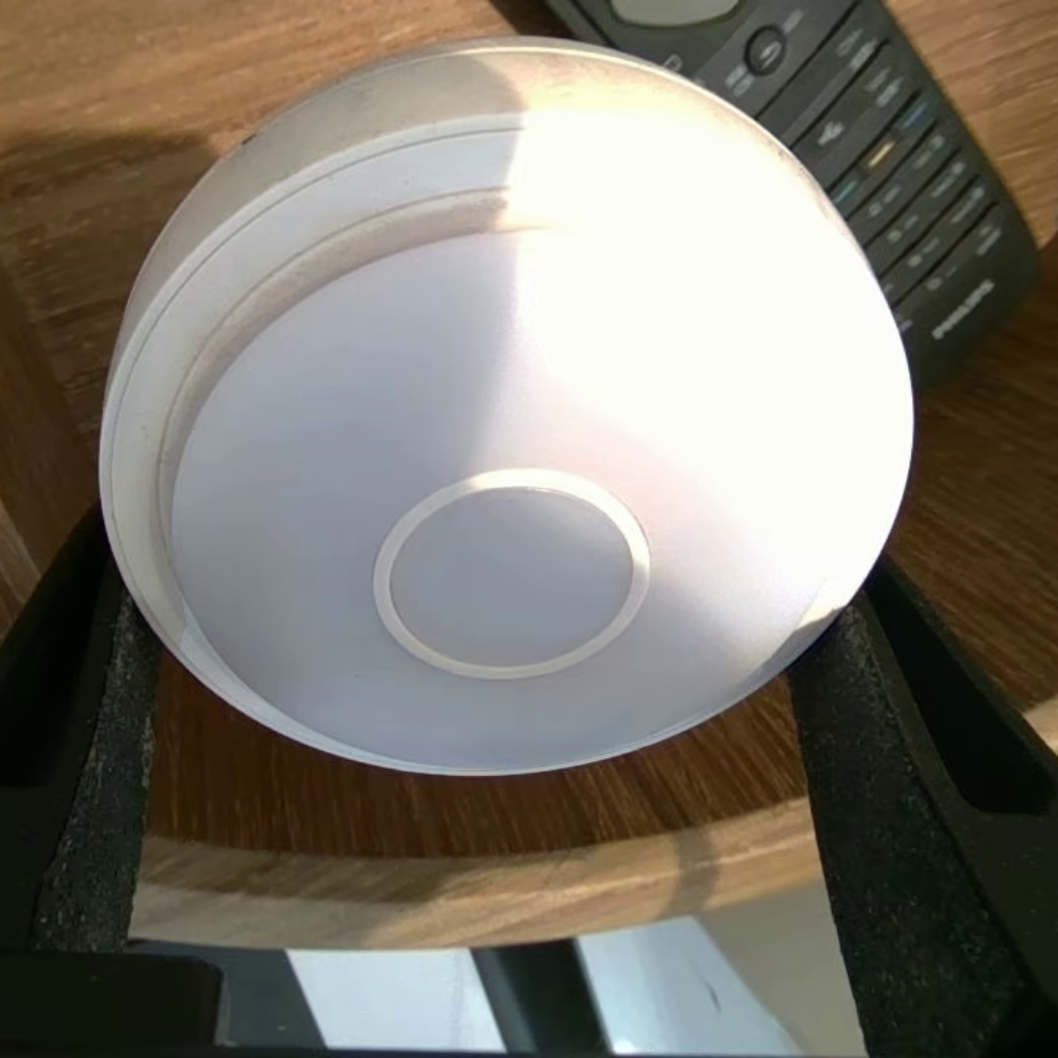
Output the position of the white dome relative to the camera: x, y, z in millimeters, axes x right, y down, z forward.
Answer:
(10, -8, 83)
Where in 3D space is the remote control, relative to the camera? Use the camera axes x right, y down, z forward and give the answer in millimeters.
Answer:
(109, -75, 204)
